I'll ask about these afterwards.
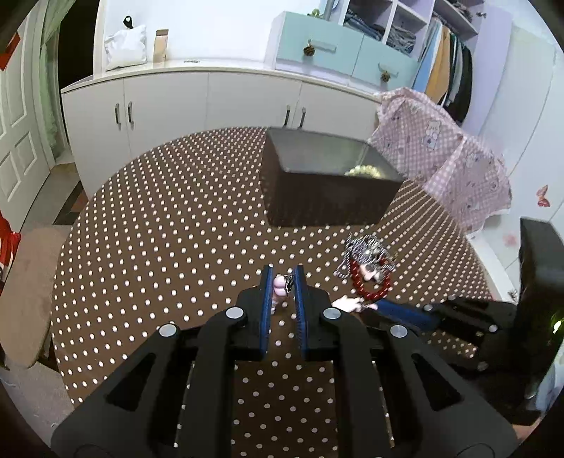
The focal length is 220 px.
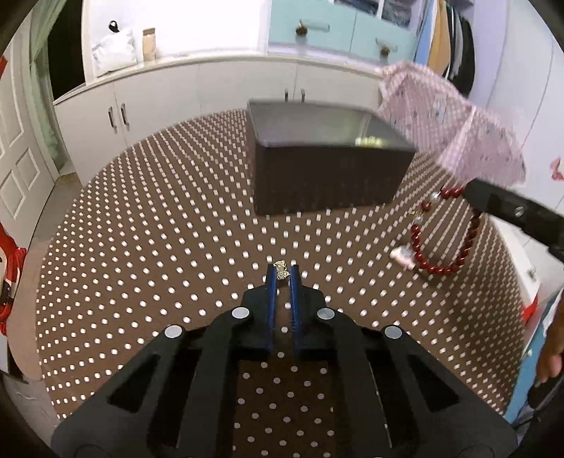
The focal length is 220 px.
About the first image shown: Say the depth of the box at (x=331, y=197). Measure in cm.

20.2 cm

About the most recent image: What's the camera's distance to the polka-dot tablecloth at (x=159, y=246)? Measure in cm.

14.6 cm

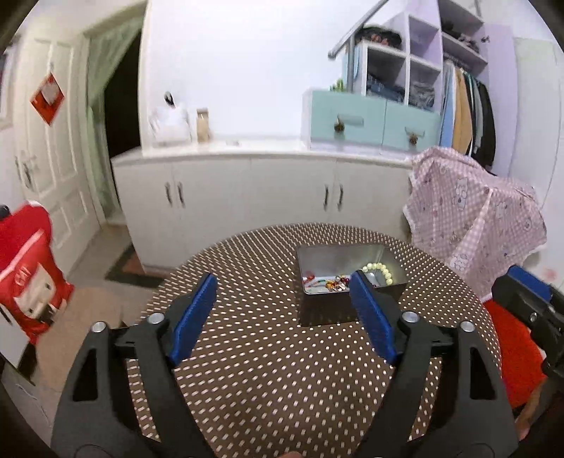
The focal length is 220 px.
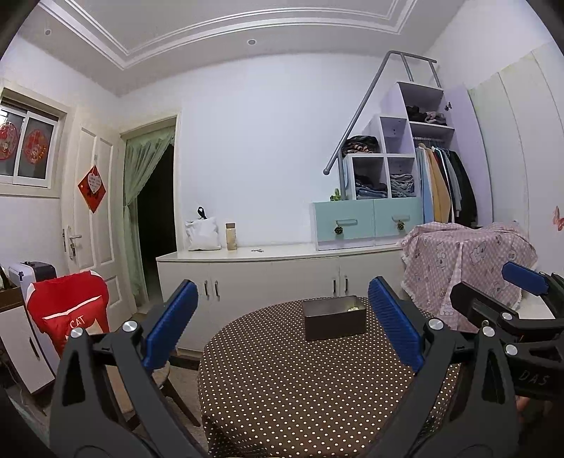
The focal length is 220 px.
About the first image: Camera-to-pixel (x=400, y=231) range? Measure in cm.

25.4 cm

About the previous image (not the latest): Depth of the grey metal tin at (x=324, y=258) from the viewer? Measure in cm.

32.5 cm

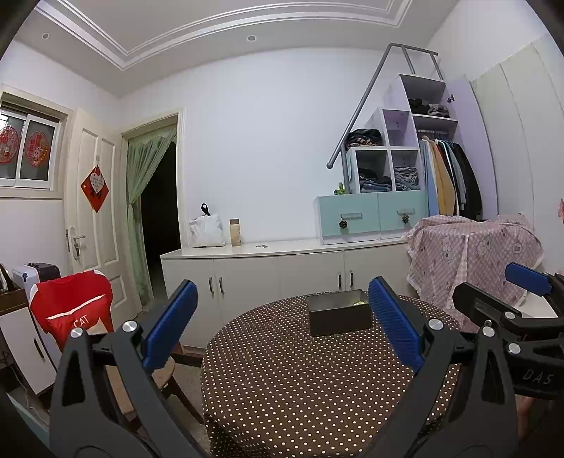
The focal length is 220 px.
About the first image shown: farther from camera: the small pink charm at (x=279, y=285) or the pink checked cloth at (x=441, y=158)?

the pink checked cloth

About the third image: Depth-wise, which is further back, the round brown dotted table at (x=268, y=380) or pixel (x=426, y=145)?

pixel (x=426, y=145)

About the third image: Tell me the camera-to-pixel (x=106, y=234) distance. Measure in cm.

155.6 cm

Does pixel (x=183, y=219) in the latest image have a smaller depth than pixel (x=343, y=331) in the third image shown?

no

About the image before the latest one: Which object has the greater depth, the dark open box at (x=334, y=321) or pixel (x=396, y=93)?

pixel (x=396, y=93)

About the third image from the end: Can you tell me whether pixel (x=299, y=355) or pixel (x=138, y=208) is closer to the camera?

pixel (x=299, y=355)

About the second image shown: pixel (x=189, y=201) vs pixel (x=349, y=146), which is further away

pixel (x=189, y=201)

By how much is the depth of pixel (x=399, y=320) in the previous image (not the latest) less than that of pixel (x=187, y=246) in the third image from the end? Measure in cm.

102.3 cm

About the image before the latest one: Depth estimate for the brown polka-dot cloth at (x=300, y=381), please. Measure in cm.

29.8 cm

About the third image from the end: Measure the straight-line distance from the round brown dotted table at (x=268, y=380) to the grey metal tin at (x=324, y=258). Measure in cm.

19.5 cm

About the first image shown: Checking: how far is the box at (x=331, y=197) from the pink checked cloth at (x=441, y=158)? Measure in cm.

71.6 cm

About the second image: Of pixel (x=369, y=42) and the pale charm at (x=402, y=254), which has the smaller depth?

the pale charm at (x=402, y=254)

